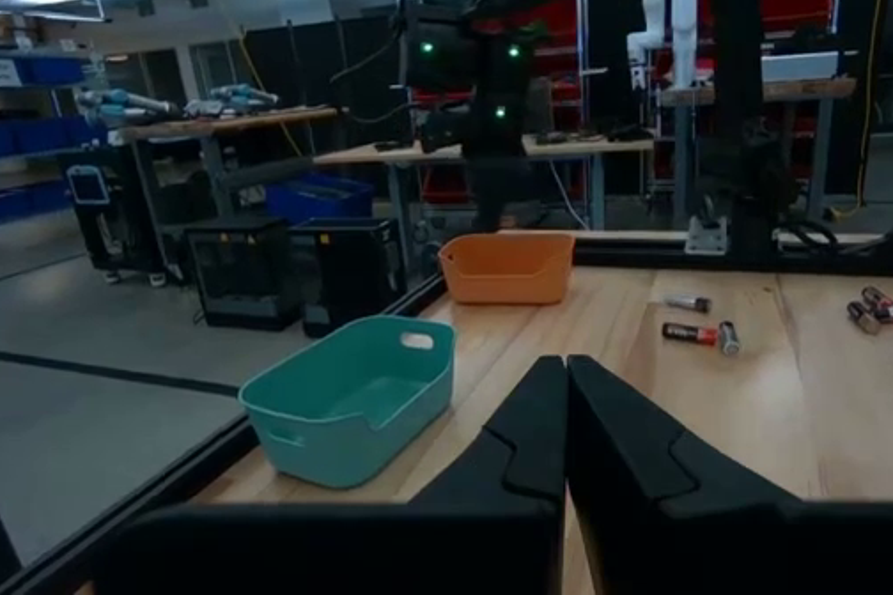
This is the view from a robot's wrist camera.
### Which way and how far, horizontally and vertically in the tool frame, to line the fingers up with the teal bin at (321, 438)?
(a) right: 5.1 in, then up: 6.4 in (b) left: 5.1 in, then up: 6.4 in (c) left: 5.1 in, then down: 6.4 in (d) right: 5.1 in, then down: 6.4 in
c

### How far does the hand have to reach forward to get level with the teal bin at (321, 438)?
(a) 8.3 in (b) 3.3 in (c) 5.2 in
a

